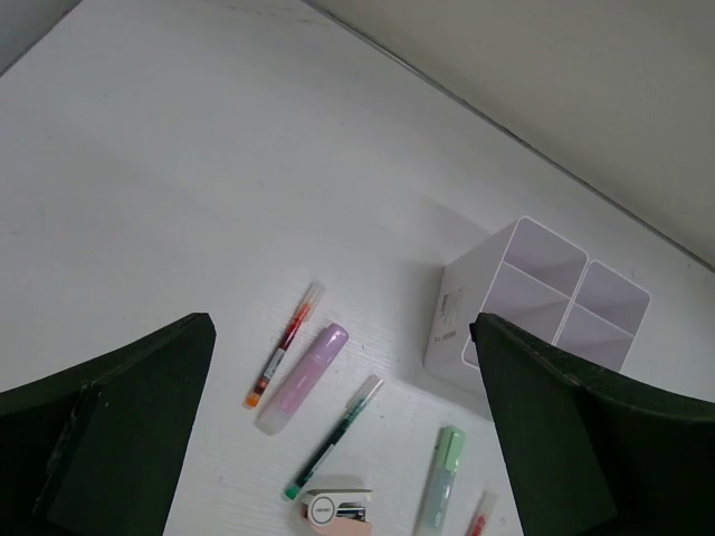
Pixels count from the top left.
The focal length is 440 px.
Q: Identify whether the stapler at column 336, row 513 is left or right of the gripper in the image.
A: left
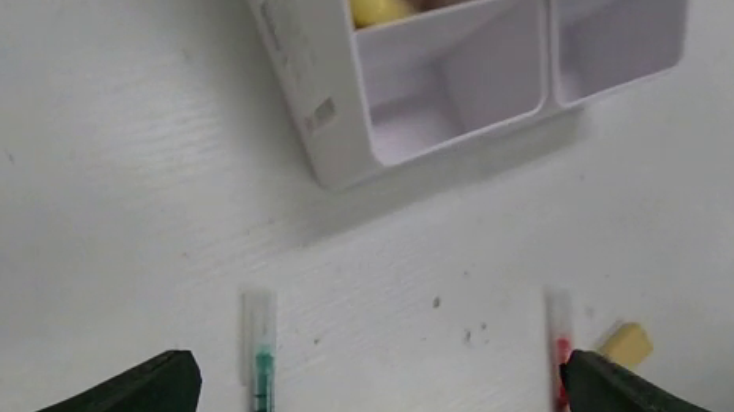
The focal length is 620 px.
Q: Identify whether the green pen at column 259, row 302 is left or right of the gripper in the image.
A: left
